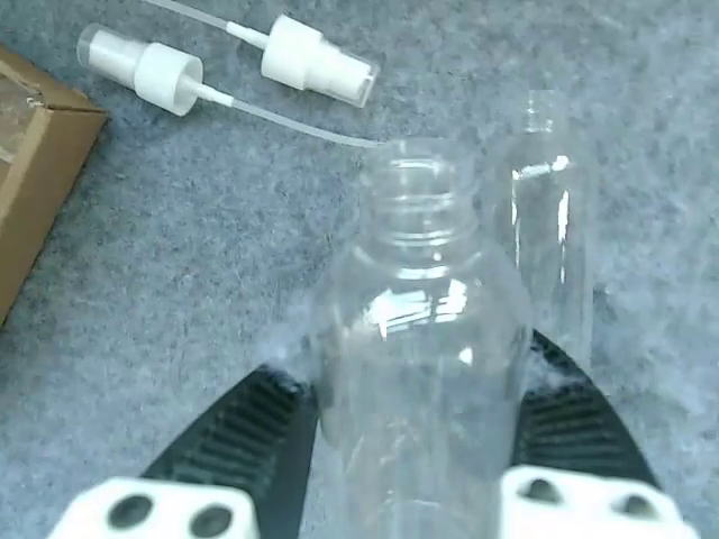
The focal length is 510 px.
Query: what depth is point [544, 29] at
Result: Approx. 19.5cm.
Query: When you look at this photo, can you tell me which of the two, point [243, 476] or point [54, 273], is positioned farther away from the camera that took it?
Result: Point [54, 273].
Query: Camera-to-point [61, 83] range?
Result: Approx. 20.4cm.
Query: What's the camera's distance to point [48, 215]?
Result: Approx. 21.1cm.
